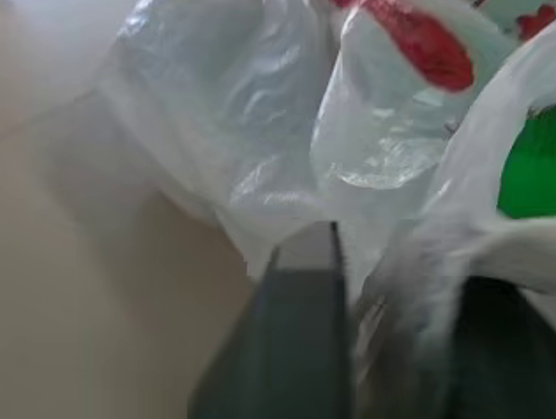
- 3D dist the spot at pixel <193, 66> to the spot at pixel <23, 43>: 0.14 m
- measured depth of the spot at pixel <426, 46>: 0.18 m
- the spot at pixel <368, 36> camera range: 0.18 m
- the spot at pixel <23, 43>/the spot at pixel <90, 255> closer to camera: the spot at pixel <90, 255>
